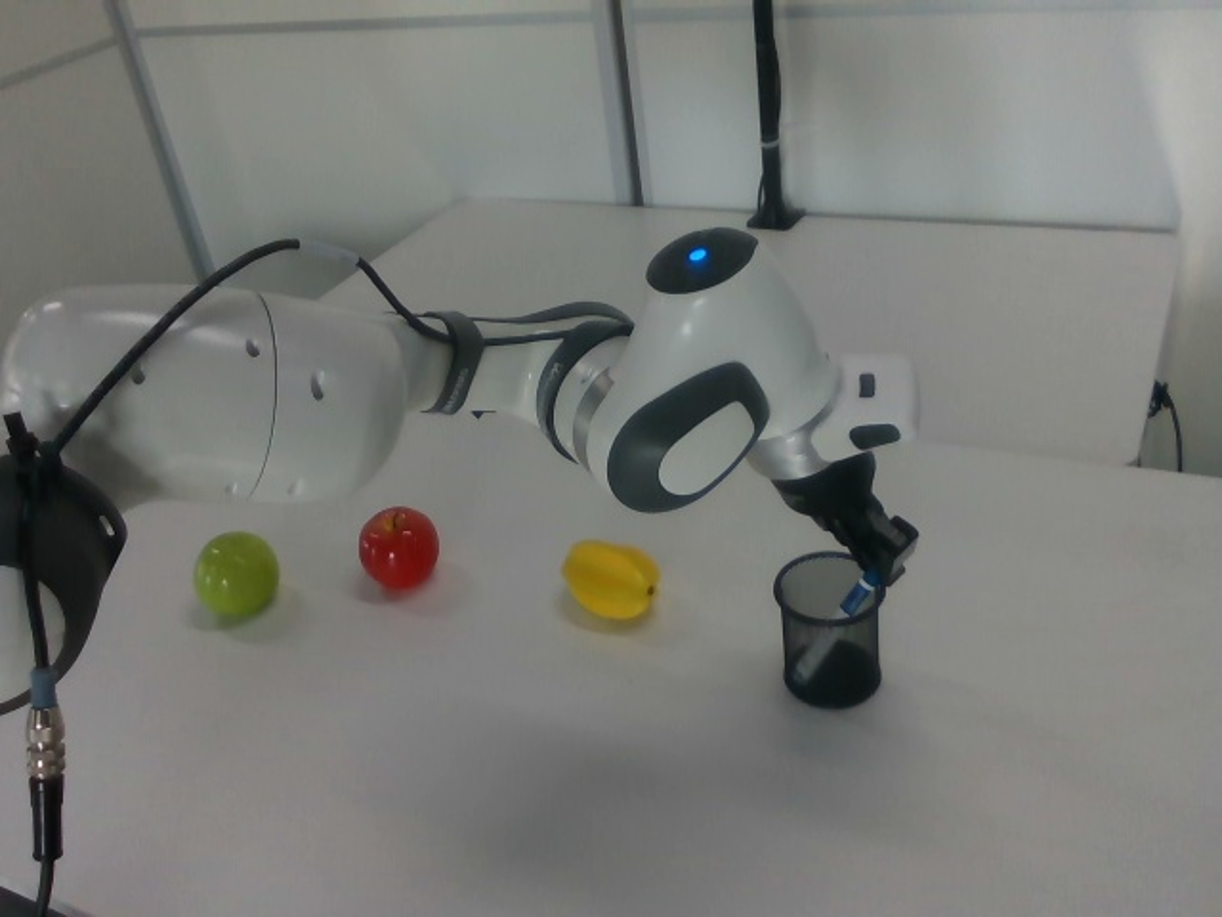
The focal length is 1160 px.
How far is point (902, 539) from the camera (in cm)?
83.2
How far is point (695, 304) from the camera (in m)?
0.683
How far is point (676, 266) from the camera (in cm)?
70.1
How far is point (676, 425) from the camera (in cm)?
69.2
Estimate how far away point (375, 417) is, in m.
0.587
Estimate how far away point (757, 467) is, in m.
0.805
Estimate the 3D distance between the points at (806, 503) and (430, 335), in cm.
29.5
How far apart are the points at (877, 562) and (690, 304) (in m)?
0.312
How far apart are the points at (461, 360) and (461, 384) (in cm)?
1.8
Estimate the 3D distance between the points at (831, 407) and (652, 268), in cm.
15.5
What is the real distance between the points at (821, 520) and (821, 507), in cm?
7.5
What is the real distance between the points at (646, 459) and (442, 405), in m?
0.142
